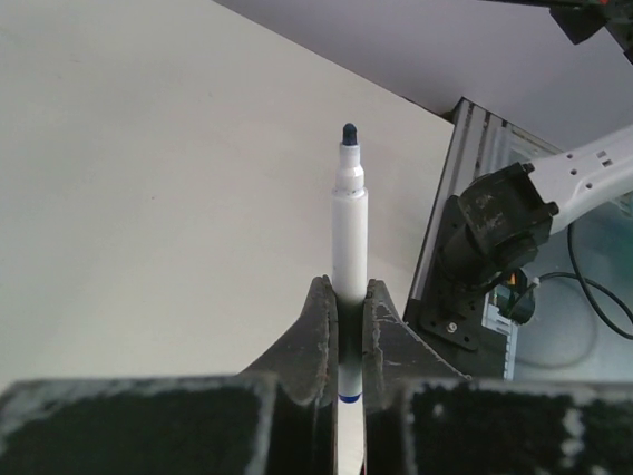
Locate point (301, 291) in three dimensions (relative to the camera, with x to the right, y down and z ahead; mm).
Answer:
(-14, 54, 484)

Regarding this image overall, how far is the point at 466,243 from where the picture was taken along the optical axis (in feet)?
1.57

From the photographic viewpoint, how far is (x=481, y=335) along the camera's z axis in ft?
1.66

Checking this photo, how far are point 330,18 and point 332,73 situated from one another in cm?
9.3

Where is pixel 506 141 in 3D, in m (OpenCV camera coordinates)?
(0.290, -0.147, 0.703)

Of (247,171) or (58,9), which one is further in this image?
(58,9)

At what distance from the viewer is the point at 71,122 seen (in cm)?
51.5

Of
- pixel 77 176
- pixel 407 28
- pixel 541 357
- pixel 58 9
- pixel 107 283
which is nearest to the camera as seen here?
pixel 107 283

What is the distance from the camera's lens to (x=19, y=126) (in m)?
0.50

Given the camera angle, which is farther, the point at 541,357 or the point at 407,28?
the point at 407,28

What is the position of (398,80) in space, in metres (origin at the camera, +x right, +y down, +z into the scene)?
(0.130, -0.247, 0.742)

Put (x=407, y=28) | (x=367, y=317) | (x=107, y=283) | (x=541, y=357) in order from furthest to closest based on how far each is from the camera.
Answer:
(x=407, y=28), (x=541, y=357), (x=107, y=283), (x=367, y=317)

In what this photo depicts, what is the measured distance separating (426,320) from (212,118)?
0.34 m

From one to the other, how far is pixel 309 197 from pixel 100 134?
0.23 meters

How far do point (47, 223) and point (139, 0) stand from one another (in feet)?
1.17

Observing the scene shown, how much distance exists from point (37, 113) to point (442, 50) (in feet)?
1.71

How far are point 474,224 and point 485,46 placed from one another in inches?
13.69

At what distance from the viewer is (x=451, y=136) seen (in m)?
0.68

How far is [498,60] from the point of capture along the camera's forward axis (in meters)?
0.66

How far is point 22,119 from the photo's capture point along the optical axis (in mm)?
501

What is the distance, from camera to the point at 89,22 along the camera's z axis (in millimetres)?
598

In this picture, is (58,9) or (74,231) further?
(58,9)

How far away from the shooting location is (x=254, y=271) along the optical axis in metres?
0.48
